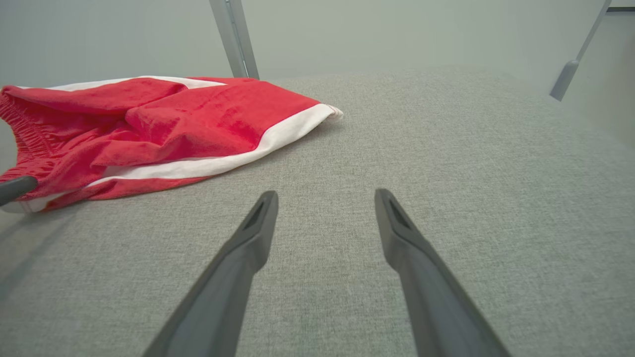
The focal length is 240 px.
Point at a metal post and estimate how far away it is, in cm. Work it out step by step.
Position in the image: (234, 36)
Edges: (222, 42), (249, 36)
Size in the image = sqrt((249 - 222)^2 + (42 - 36)^2) = 28 px
Actual size: about 7.4 cm
Distance = focal length * actual size / size in the image = 240 * 7.4 / 28 = 63.4 cm
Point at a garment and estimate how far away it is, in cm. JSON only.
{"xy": [163, 129], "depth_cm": 21.7}
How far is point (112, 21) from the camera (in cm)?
60.4
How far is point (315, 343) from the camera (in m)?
0.13
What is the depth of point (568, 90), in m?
0.75
